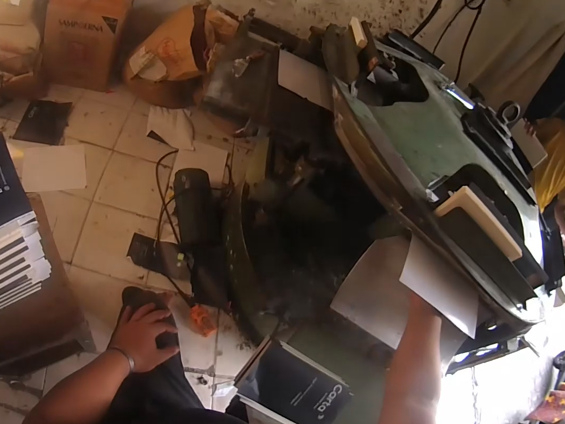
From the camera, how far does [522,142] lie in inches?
42.50

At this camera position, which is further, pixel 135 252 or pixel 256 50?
pixel 135 252

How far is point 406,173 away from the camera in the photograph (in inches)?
23.82

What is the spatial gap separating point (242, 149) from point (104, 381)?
4.398 ft

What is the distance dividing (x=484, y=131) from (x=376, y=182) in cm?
49.4

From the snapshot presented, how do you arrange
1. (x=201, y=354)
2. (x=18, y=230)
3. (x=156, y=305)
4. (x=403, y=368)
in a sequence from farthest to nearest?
(x=201, y=354) > (x=156, y=305) > (x=403, y=368) > (x=18, y=230)

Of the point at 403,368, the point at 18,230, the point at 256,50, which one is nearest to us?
the point at 18,230

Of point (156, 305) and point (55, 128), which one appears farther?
point (55, 128)

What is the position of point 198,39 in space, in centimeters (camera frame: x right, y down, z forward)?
(-33.4, -71.3, 117.5)

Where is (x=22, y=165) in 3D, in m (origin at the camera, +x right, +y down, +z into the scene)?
(-1.000, -0.173, 0.953)

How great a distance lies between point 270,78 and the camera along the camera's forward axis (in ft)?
2.579

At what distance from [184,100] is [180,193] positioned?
1.847 feet

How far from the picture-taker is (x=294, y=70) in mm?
874

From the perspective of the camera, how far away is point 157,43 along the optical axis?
1.163 m

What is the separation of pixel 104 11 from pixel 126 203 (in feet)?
2.681

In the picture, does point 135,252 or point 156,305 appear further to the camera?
point 135,252

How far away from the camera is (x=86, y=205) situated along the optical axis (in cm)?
106.8

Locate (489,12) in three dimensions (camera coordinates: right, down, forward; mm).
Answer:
(1101, -994, 1186)

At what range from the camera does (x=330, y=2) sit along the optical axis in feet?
4.429

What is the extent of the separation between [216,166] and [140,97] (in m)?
0.519

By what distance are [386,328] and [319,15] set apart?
4.697 ft

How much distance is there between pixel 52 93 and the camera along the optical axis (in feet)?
3.660

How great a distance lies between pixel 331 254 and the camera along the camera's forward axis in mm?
1166
